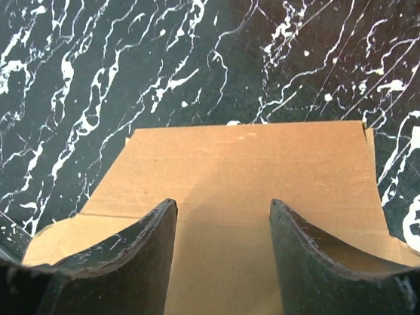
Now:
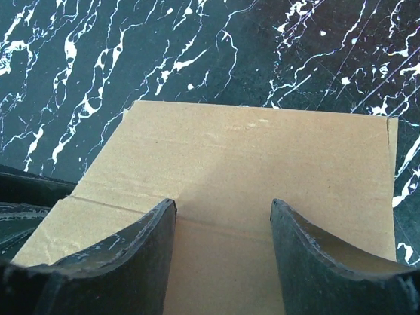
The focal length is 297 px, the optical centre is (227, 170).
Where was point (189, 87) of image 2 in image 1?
[183, 104]
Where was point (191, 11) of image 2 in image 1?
[183, 33]
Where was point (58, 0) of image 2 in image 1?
[54, 22]
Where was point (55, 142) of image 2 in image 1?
[54, 158]
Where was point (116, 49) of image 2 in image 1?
[112, 69]
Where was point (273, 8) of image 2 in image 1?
[260, 30]
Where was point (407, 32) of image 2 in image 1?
[382, 52]
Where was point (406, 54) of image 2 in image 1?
[381, 72]
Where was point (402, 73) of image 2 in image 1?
[379, 90]
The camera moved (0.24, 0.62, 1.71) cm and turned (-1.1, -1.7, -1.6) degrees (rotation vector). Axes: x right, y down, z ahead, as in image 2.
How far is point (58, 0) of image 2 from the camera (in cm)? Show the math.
Match in image 1: (54, 22)
Lens distortion: small
With the camera's turn undone = (54, 22) rotated by (1.1, 1.7, 1.6) degrees = (68, 13)
Parallax in y = 13 - 0 = 13 px
Pixels from centre = 13 - 170 = -157 px
Depth = (focal length × move down - pixels from centre × move ahead) / parallax = (297 × 0.62 - (-157) × 1.71) / 13 = (184.14 - (-268.47)) / 13 = 452.61 / 13 = 34.8 cm
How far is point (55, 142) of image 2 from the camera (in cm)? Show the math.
Match in image 1: (54, 158)
Lens distortion: small
With the camera's turn undone = (54, 158) rotated by (1.1, 1.7, 1.6) degrees = (66, 148)
Parallax in x = 66 - 55 = 11 px
Pixels from centre = 66 - 227 = -161 px
Depth = (focal length × move right - pixels from centre × move ahead) / parallax = (297 × 0.24 - (-161) × 1.71) / 11 = (71.28 - (-275.31)) / 11 = 346.59 / 11 = 31.5 cm
